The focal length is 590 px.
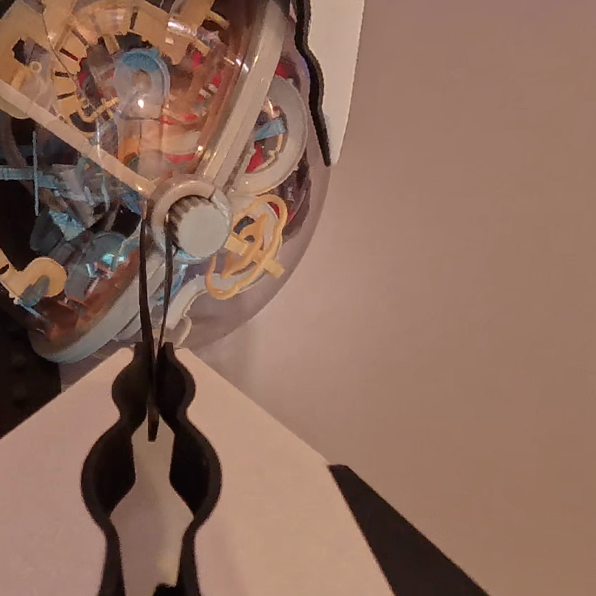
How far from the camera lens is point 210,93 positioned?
0.813 feet

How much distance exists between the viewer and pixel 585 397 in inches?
17.15

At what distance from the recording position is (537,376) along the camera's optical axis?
43.4 centimetres

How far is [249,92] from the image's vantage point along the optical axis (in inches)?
8.98

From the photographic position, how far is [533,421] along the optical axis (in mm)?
418

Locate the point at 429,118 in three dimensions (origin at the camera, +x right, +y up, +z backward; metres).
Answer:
(0.087, 0.127, -0.517)

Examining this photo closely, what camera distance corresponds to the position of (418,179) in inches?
19.22

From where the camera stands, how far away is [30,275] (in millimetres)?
242

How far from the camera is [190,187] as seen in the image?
0.211 m

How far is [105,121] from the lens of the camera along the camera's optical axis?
9.07 inches
